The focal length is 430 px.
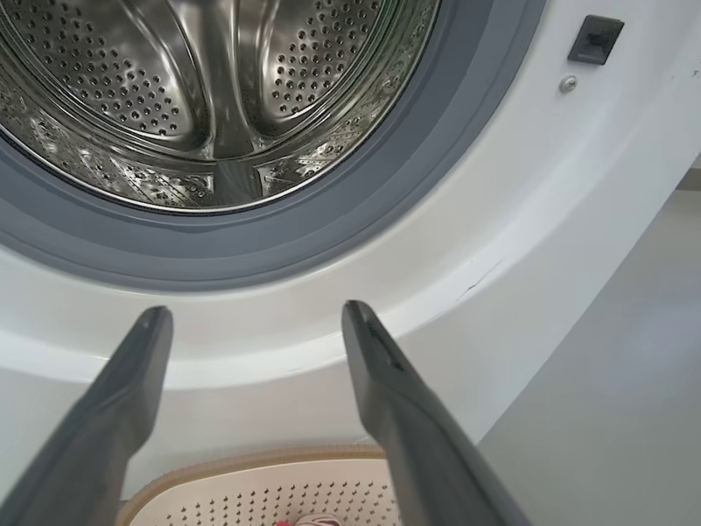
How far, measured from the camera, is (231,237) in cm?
26.1

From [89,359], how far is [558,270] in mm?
315

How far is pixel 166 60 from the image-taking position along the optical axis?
0.43 meters

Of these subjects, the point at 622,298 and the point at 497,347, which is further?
the point at 622,298

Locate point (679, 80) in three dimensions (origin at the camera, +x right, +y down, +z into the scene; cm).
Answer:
(15.8, -8.9, 22.8)

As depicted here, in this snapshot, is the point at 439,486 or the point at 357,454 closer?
the point at 439,486

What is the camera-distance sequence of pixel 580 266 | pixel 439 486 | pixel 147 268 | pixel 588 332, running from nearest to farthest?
1. pixel 439 486
2. pixel 147 268
3. pixel 580 266
4. pixel 588 332

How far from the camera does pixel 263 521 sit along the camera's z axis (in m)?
0.40

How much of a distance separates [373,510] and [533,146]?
348mm

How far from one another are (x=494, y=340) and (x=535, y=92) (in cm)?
18.7

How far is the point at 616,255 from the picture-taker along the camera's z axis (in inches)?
12.32

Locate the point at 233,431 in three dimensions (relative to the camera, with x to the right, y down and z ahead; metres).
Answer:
(-0.094, 0.136, 0.340)

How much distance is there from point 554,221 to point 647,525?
43.5cm

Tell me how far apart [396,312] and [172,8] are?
1.189 ft

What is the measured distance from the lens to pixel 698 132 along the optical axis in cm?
25.7

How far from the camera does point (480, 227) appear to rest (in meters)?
0.28

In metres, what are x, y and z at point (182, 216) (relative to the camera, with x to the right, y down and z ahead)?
(-0.114, -0.031, 0.276)

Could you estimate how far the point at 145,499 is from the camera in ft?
0.99

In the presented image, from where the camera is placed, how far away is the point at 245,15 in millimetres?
404

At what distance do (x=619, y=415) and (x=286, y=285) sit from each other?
55.7 centimetres

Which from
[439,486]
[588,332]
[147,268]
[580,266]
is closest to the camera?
[439,486]

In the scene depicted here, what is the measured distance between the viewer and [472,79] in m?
0.21
